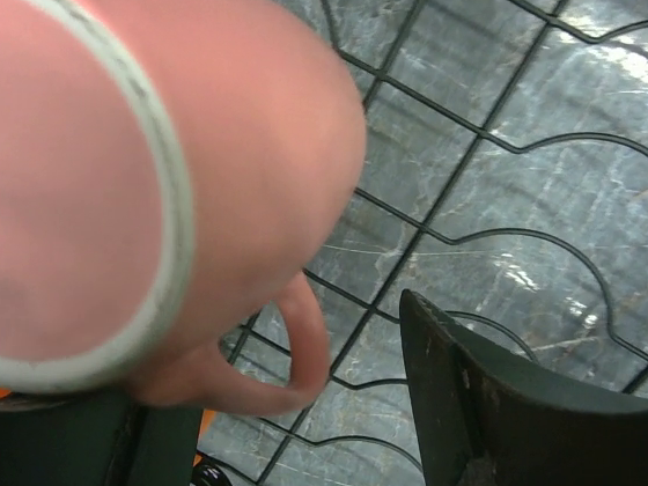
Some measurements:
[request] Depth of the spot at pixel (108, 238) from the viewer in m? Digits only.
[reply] 0.059
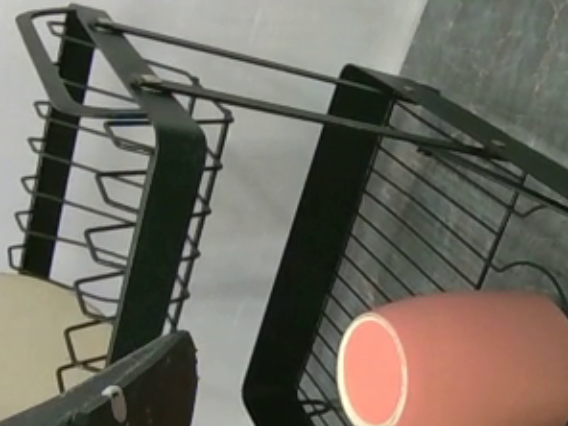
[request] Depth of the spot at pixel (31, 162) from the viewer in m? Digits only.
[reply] 0.548
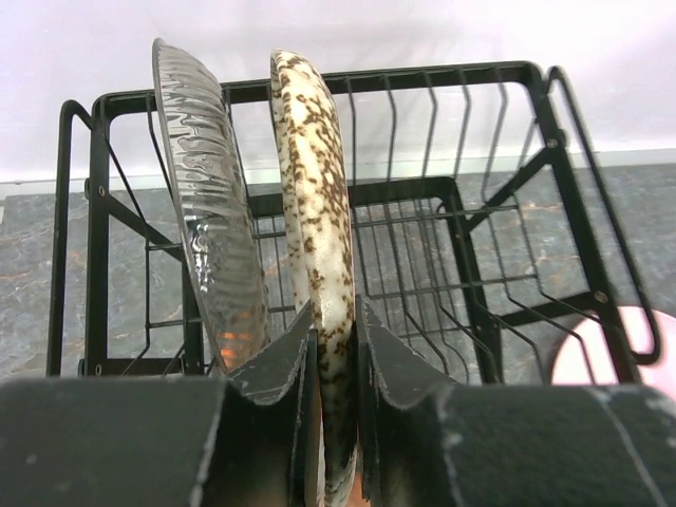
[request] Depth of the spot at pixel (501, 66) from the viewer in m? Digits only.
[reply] 0.246
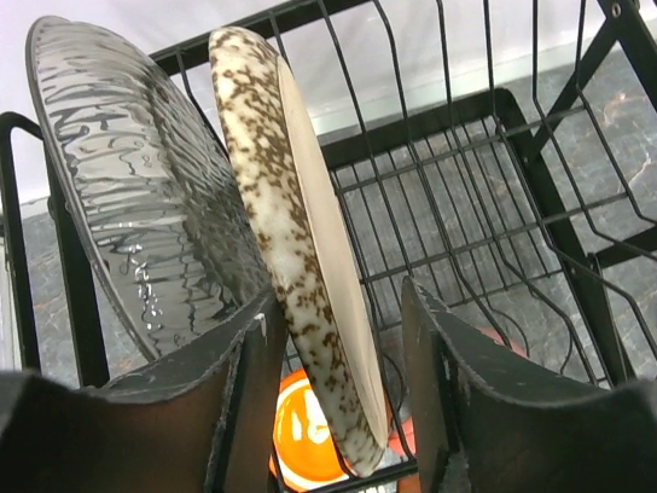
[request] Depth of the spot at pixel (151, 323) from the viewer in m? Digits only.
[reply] 0.118
